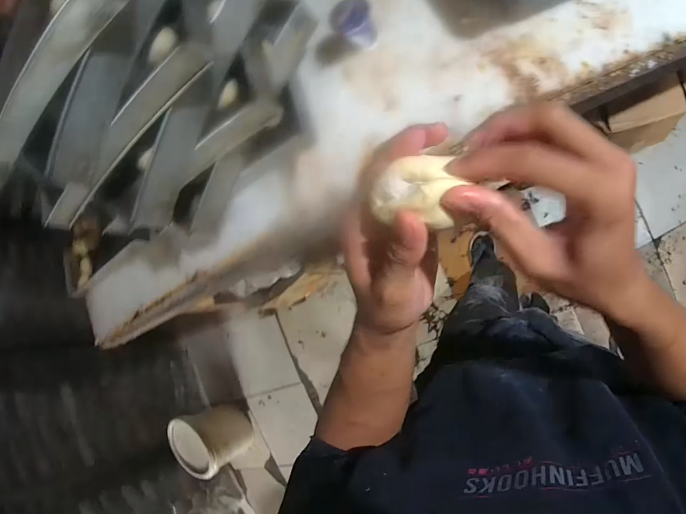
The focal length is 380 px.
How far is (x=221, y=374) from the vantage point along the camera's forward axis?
1.768 meters

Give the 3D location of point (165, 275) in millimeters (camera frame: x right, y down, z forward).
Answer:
(-402, 51, 793)

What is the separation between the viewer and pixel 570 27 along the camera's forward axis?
438 mm

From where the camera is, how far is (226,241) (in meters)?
0.709

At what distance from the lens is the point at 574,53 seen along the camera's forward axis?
0.436 m

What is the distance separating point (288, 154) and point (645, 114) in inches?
31.64

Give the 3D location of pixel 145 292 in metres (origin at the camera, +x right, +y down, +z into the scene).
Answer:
(-0.483, 0.097, 0.835)

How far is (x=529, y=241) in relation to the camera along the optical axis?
6.98 inches

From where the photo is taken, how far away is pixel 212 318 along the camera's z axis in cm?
178.9

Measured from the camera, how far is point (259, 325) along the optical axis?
5.487 feet

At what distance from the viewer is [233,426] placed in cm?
172.9

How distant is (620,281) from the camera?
0.167 metres

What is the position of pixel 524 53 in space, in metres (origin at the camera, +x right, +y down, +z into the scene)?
(0.265, -0.310, 0.474)
